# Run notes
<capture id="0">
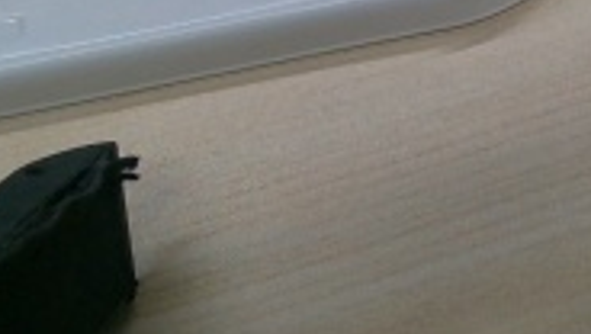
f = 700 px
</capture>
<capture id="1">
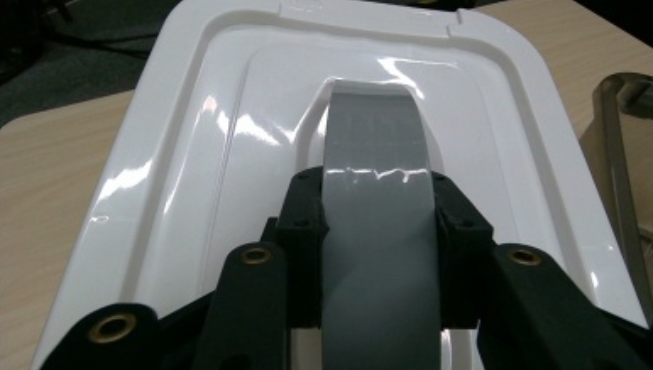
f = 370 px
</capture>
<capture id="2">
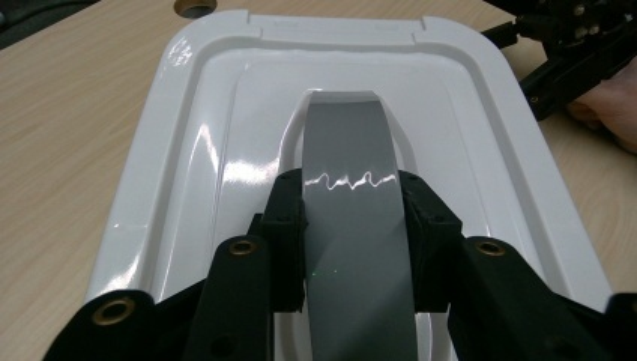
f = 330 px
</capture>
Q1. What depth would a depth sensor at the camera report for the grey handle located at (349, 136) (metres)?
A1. 0.099m

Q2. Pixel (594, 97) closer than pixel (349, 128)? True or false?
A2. false

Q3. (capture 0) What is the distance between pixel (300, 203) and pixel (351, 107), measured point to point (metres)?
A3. 0.019m

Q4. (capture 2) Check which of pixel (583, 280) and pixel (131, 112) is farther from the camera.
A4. pixel (131, 112)

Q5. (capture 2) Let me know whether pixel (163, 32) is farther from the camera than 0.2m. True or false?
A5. true

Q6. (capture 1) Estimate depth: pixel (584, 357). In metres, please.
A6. 0.047m

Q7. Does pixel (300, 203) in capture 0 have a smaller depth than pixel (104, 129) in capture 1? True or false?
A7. true

